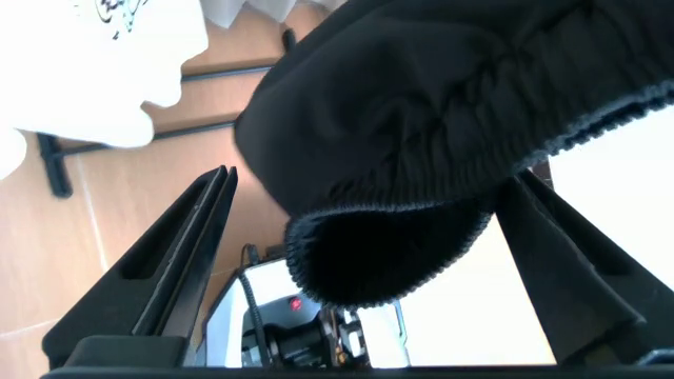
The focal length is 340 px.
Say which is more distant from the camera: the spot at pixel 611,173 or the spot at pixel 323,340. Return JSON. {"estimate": "spot at pixel 611,173"}
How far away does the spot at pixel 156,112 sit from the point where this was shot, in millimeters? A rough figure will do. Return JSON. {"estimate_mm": 1050}
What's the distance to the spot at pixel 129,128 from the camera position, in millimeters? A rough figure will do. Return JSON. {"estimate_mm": 607}
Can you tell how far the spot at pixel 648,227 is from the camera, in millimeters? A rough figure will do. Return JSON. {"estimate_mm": 1120}
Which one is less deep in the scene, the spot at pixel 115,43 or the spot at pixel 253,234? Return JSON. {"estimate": "spot at pixel 115,43"}
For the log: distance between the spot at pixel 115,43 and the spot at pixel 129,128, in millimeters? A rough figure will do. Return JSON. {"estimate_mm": 196}
